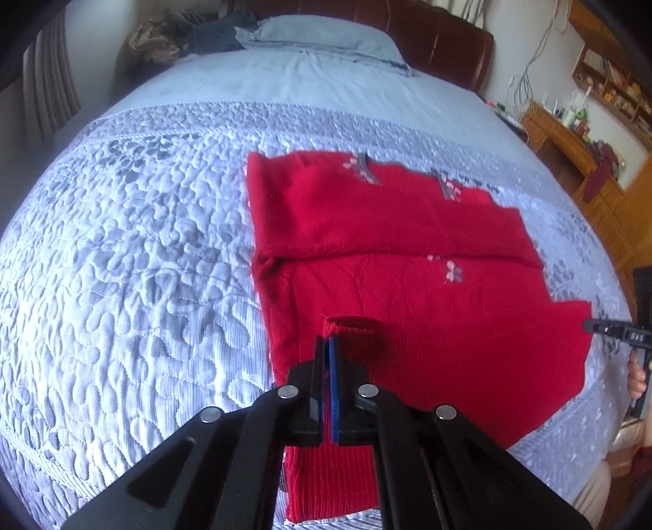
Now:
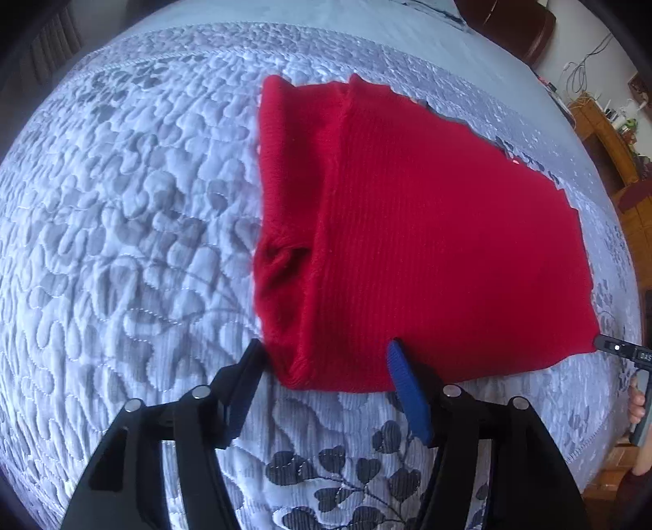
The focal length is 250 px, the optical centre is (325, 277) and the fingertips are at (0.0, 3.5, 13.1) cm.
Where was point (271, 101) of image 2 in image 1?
[253, 172]
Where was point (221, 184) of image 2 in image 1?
[227, 226]
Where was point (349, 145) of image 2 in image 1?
[304, 196]
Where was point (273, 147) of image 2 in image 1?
[258, 202]
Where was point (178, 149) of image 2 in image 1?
[195, 204]
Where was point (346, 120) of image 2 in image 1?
[302, 180]
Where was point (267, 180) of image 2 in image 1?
[256, 222]
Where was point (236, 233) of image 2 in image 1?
[239, 254]
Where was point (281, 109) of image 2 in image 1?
[260, 176]
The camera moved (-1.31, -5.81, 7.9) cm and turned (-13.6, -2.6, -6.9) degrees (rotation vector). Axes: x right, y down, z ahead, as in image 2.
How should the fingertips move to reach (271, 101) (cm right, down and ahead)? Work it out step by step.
Match in image 1: (253, 172)
Lens distortion: too large to triangulate
Depth by eye ≈ 14.7 cm
Right of the camera ≈ -4.0 cm
Down from the camera ≈ -12.9 cm
From the fingertips = (right, down, depth) - fingertips = (-4.0, -12.9, 14.7) - (0.0, 3.5, 13.1) = (-4.0, -16.4, 1.6) cm
If I closed now, would that point be between the fingertips? no
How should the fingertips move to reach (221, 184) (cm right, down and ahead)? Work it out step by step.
Match in image 1: (227, 226)
Lens distortion: too large to triangulate
Depth by eye ≈ 14.3 cm
Right of the camera ≈ -6.7 cm
Down from the camera ≈ -5.9 cm
From the fingertips = (right, down, depth) - fingertips = (-6.7, -5.9, 14.3) - (0.0, 3.5, 13.1) = (-6.7, -9.4, 1.2) cm
If I closed now, would that point be between the fingertips? no
